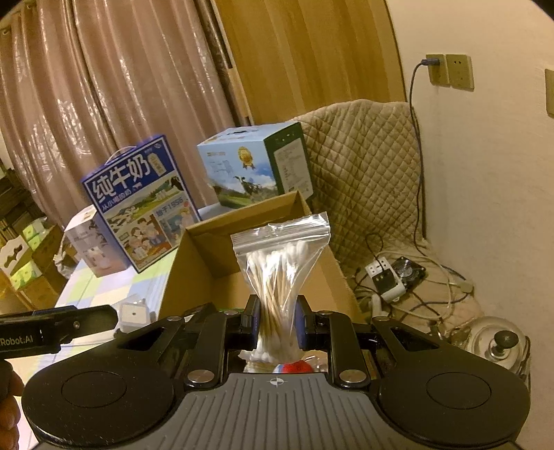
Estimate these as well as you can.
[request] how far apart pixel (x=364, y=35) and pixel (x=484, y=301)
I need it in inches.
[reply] 33.6
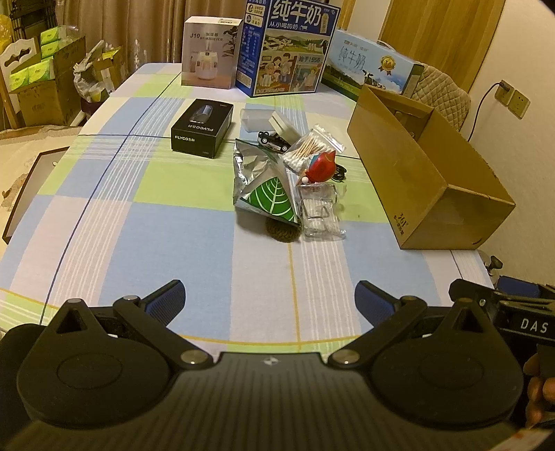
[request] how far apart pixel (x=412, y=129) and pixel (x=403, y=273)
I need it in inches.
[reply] 16.1
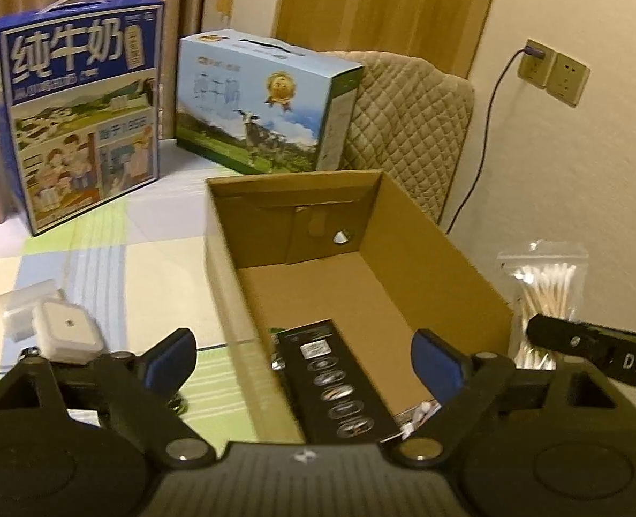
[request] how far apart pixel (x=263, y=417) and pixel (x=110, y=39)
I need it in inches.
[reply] 17.1
